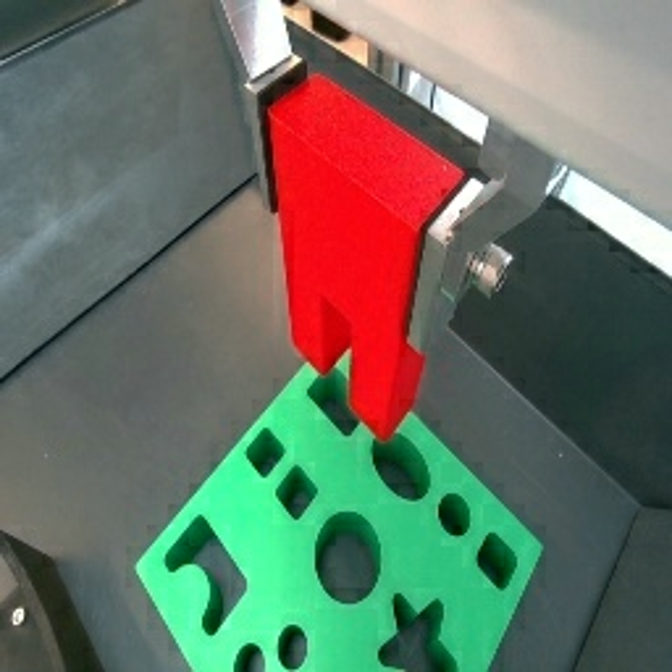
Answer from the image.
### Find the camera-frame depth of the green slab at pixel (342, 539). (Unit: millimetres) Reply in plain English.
The depth of the green slab at pixel (342, 539) is 368 mm.

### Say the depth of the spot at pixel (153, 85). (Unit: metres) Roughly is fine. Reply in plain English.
In this image, the depth of the spot at pixel (153, 85) is roughly 0.49 m.

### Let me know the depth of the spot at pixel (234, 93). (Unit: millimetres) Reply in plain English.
Measured from the camera, the spot at pixel (234, 93) is 558 mm away.

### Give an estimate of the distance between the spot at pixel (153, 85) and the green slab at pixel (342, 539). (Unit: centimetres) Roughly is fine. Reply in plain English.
The distance of the spot at pixel (153, 85) from the green slab at pixel (342, 539) is about 45 cm.

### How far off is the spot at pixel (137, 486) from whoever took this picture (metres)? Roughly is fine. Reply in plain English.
Along the camera's viewing axis, the spot at pixel (137, 486) is 0.39 m out.

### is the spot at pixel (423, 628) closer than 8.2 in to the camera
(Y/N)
N

